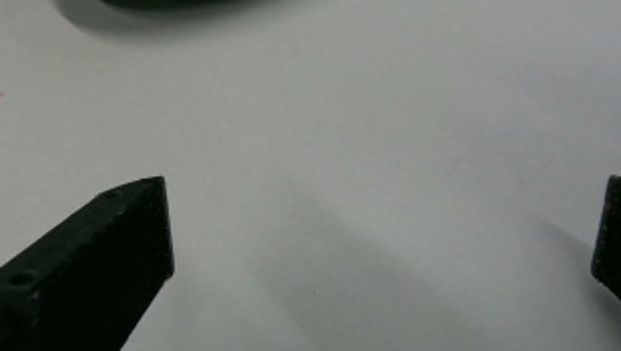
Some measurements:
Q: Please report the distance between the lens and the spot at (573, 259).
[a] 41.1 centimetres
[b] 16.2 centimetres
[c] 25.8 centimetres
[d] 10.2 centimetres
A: d
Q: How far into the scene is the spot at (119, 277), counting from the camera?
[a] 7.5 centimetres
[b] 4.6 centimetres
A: a
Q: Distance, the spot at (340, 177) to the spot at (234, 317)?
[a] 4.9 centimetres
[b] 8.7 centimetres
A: a
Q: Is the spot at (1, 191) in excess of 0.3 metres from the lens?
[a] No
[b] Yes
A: a
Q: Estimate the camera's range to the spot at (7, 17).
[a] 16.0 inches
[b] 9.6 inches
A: b
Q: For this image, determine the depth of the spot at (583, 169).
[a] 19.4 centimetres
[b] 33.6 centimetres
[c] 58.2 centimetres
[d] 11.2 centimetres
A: d
